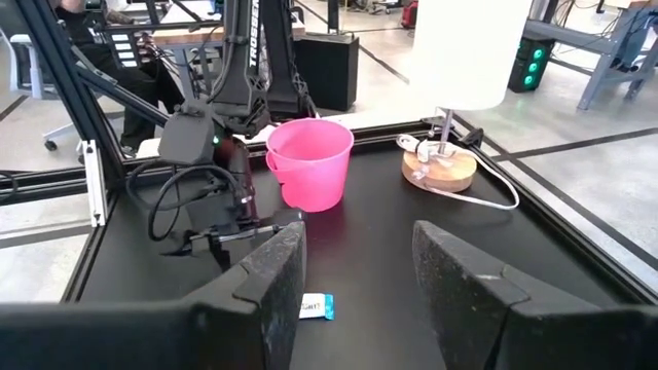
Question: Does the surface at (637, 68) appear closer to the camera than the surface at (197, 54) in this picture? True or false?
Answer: false

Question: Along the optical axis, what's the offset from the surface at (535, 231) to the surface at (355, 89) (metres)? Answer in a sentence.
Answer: The distance from the camera to the surface at (355, 89) minus the distance to the surface at (535, 231) comes out to 2.29 m.

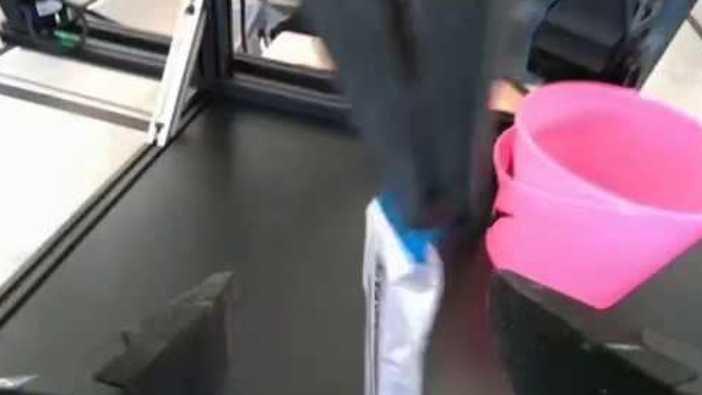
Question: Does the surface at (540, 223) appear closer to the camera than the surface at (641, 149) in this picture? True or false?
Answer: true

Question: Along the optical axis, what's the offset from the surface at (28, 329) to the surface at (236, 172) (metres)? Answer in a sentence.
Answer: The distance from the camera to the surface at (236, 172) minus the distance to the surface at (28, 329) comes out to 0.14 m.

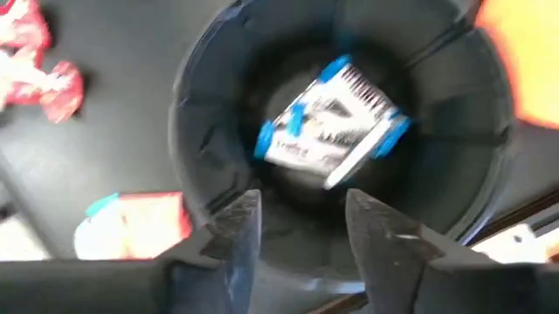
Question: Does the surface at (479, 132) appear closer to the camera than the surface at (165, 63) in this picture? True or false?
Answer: true

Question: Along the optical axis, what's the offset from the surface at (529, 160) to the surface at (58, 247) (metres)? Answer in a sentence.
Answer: The distance from the camera to the surface at (58, 247) minus the distance to the surface at (529, 160) comes out to 0.09 m.

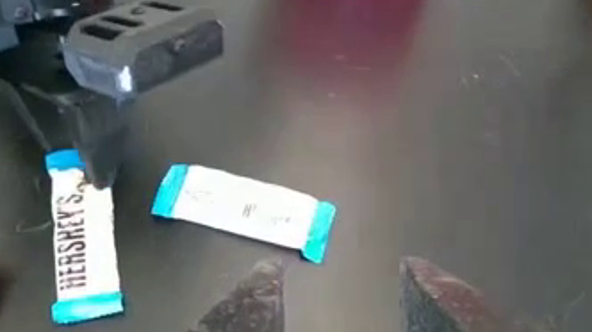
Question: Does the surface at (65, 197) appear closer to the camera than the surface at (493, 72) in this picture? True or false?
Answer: true

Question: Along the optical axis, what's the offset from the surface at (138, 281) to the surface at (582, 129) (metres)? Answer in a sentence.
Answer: The distance from the camera to the surface at (582, 129) minus the distance to the surface at (138, 281) comes out to 0.09 m.

